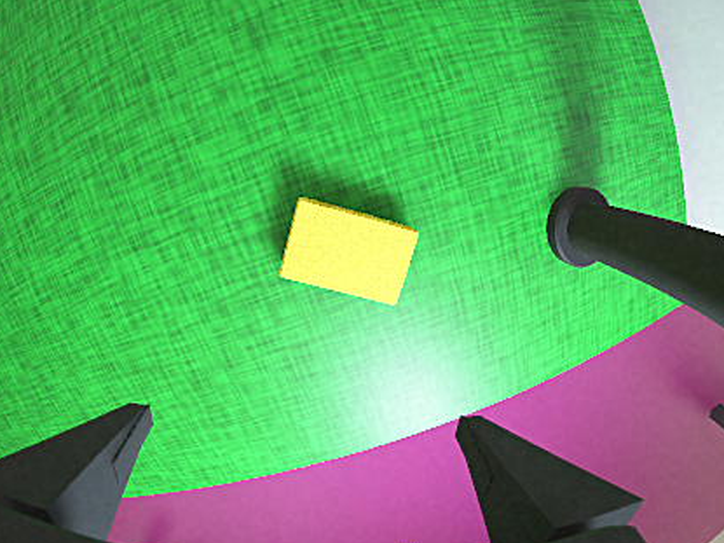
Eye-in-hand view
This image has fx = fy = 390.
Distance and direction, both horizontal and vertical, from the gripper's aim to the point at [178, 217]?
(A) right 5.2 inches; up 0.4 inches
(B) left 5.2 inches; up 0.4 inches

B

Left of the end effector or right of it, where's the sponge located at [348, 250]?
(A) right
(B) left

A

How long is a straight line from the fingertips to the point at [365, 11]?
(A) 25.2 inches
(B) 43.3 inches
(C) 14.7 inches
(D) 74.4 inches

C

